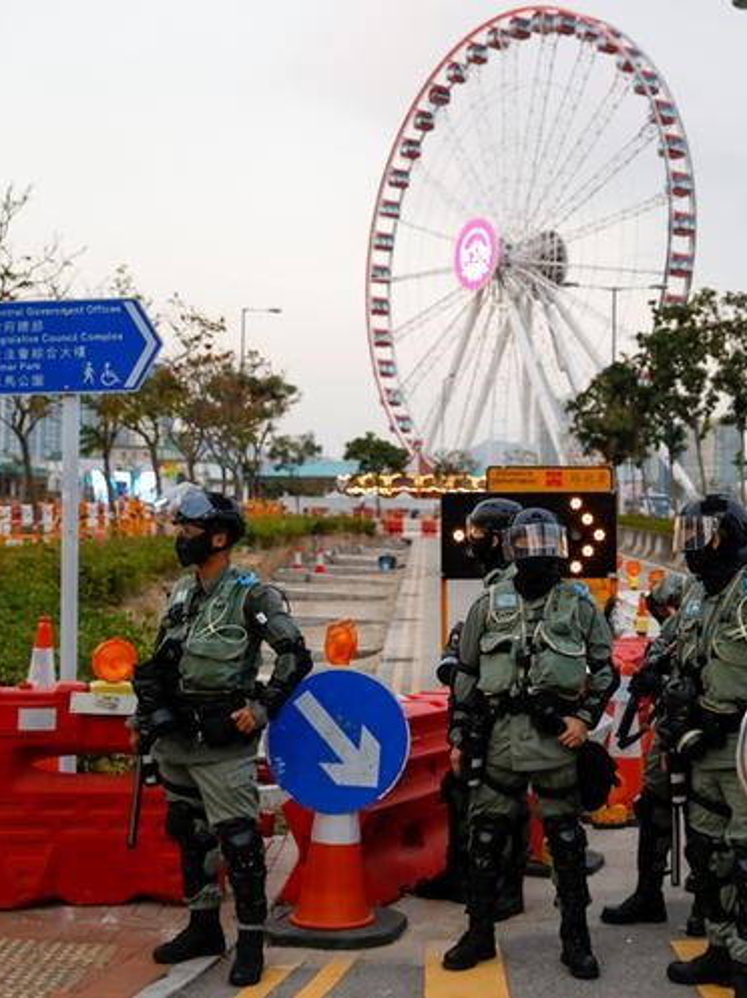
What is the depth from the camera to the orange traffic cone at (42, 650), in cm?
688.7
